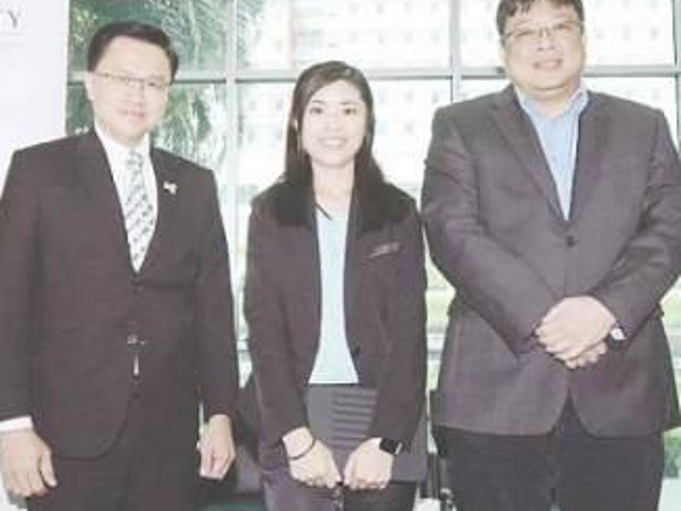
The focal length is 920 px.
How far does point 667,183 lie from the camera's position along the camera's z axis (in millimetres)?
1995

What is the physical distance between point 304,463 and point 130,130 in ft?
2.88

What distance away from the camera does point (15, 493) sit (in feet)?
6.91

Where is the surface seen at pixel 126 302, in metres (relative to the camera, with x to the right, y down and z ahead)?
(-0.47, 0.10, 2.09)

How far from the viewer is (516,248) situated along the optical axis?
1969mm

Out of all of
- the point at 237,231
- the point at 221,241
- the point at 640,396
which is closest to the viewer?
the point at 640,396

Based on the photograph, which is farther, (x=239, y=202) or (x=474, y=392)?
(x=239, y=202)

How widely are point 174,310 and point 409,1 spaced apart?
3.53 meters

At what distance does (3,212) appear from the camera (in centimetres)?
213

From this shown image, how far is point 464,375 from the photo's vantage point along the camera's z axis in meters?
1.96

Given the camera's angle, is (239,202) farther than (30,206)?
Yes

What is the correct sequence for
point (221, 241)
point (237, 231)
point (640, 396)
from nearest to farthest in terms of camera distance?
1. point (640, 396)
2. point (221, 241)
3. point (237, 231)

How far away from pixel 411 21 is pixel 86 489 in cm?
376

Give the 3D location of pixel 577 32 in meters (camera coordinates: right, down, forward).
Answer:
(0.53, -0.50, 2.02)

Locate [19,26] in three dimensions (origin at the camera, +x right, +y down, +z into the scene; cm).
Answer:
(-95, -69, 281)

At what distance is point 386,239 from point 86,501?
862 millimetres

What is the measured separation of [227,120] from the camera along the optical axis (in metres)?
5.25

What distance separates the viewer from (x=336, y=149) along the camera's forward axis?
2.03 metres

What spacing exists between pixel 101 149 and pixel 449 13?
11.1 feet

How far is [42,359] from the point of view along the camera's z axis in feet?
6.94

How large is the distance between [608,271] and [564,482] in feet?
1.50

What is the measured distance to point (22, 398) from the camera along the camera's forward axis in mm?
2095

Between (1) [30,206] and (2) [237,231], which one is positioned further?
(2) [237,231]
